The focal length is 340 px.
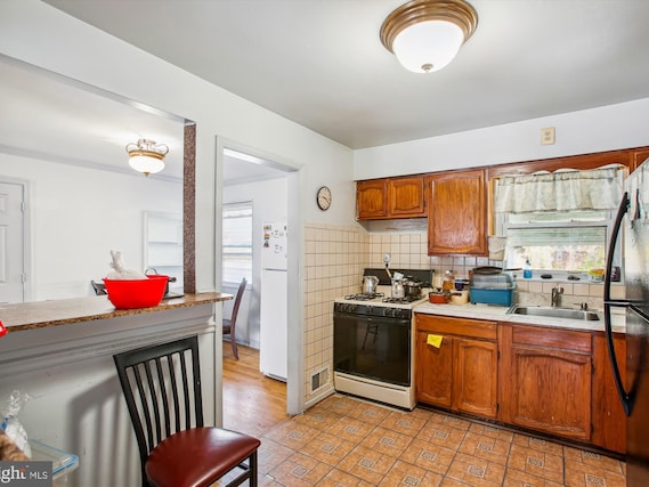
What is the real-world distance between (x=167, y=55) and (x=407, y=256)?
2689 mm

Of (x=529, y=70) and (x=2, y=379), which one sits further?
(x=529, y=70)

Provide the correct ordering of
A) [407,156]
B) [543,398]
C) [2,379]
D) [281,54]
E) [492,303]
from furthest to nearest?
1. [407,156]
2. [492,303]
3. [543,398]
4. [281,54]
5. [2,379]

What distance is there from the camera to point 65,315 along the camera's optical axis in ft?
4.52

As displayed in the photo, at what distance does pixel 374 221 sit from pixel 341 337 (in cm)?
134

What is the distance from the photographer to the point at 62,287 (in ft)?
13.2

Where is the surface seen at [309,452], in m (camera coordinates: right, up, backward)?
(-0.10, -1.42, -2.29)

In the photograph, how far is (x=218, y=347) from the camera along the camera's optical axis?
211 cm

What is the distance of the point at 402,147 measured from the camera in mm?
3349

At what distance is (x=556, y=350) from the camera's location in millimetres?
2288

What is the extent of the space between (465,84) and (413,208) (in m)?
1.33

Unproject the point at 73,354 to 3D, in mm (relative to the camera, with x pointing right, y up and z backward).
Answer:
(-1069, -472, -1481)

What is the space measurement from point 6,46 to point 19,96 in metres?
1.38

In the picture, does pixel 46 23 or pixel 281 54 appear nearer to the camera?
pixel 46 23

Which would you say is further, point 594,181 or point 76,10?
point 594,181

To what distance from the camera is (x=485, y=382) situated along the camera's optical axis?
2.56m

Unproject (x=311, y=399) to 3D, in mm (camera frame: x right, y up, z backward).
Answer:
(-105, -1373, -2955)

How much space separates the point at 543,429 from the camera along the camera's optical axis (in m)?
2.33

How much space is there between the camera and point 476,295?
2.88 meters

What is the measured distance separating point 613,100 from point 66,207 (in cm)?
540

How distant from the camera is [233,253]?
5.14 metres

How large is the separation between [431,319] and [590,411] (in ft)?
3.86

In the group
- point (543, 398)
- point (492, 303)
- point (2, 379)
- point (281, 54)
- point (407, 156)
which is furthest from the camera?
point (407, 156)
